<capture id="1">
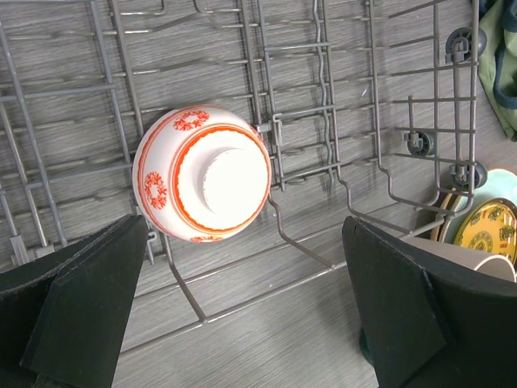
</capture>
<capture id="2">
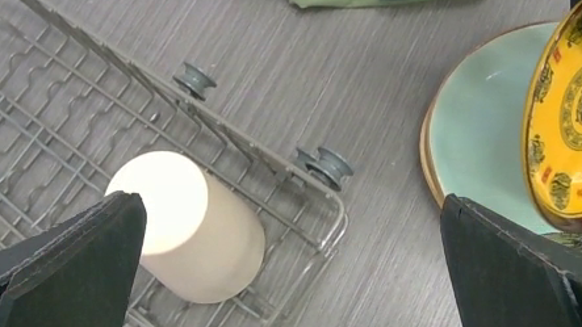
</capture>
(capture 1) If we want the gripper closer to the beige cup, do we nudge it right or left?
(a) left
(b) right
b
